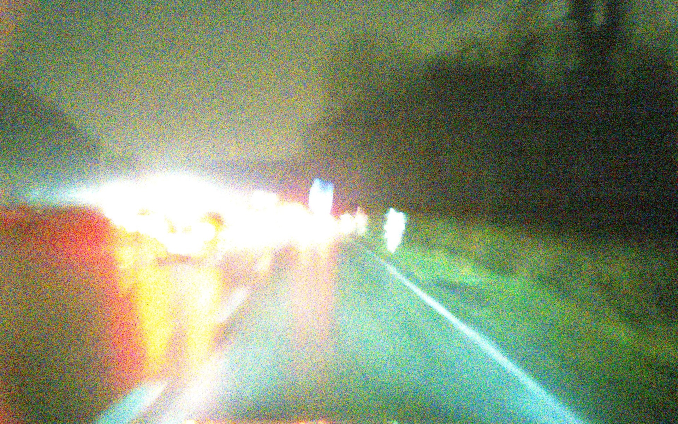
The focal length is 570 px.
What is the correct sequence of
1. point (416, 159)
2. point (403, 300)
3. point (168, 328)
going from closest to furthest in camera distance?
point (168, 328)
point (403, 300)
point (416, 159)

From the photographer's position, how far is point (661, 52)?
4687 millimetres

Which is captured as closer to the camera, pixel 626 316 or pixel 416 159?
pixel 626 316

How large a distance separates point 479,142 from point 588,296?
17865mm

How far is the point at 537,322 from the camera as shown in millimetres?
7857

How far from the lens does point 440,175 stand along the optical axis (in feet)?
90.0

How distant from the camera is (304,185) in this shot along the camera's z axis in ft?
230

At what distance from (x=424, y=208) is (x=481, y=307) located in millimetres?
19983

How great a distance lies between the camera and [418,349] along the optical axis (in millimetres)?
6515

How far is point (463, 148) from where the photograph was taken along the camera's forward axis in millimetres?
26601

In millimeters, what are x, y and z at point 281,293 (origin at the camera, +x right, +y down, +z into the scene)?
(-1137, 1461, 10365)

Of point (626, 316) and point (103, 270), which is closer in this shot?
point (626, 316)

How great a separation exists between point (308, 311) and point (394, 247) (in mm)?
14950

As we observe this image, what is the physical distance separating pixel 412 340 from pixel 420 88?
113ft

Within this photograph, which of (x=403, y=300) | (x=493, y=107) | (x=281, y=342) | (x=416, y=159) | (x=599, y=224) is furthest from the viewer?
(x=416, y=159)

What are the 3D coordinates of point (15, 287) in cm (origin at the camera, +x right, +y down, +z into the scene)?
(-645, 147, 1119)

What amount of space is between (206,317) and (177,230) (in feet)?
21.4

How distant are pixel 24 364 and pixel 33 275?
8.43 metres

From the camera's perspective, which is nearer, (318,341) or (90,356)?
(90,356)

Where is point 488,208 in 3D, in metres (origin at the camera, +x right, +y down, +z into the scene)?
(4.82, 0.01, 19.10)

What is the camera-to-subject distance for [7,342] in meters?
6.49

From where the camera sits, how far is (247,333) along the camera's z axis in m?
7.08

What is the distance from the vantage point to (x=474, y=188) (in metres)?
24.3
